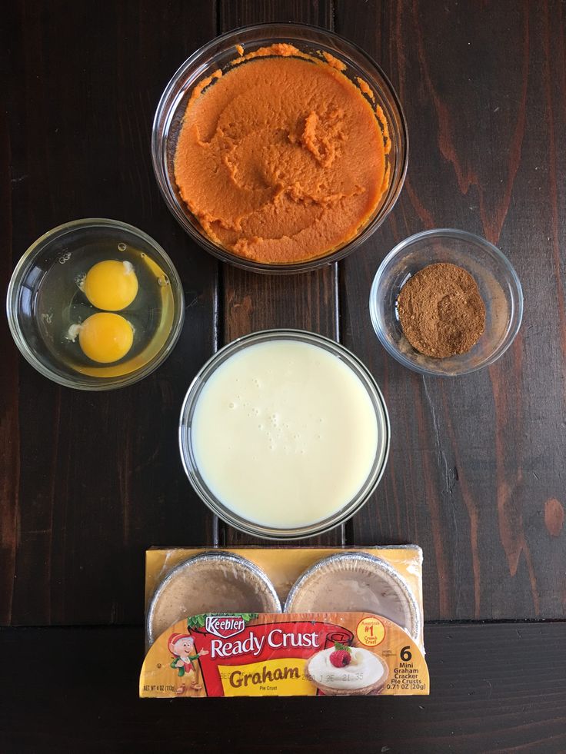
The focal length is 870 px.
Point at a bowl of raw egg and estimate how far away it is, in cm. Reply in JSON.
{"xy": [95, 304], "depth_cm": 59.3}
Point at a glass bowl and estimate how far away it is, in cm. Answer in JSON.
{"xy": [223, 60], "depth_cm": 60.0}
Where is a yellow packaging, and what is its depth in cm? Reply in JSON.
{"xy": [287, 638], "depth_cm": 56.1}
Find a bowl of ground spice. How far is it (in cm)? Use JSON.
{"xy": [445, 302], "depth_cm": 59.5}
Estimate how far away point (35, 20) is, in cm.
61.0
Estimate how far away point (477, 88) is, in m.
0.61
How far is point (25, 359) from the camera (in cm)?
59.3
